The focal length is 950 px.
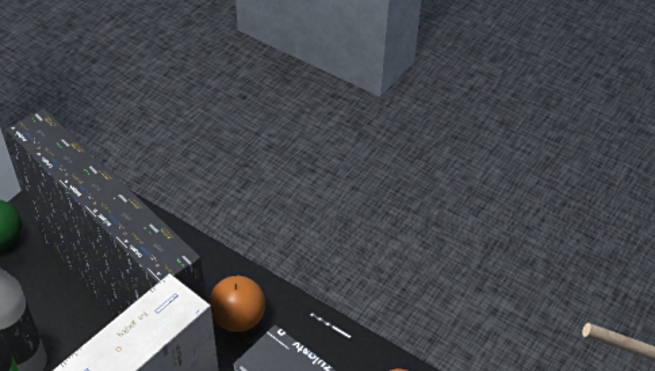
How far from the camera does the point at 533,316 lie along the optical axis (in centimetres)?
205.5

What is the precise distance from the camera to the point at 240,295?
1117 millimetres

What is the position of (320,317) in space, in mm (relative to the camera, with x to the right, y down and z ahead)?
(-9, 163, 1169)

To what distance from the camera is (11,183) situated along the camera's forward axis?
5.053 ft

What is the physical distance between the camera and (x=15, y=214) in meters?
1.207

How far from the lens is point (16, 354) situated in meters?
1.056

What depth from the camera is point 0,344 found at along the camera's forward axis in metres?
0.963

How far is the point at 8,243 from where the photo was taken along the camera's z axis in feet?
3.951

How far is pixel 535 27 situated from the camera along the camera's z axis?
270.1cm

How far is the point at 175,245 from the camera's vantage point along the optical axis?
3.225 ft
